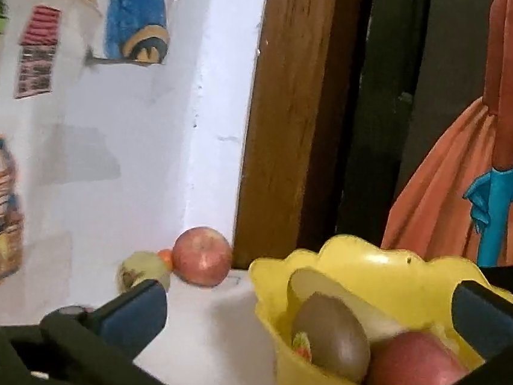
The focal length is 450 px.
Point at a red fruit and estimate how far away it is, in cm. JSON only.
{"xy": [200, 253], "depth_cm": 46.6}
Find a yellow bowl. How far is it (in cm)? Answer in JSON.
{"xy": [410, 289], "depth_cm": 38.8}
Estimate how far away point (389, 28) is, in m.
0.694
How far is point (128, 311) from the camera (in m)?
0.109
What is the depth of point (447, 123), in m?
0.775
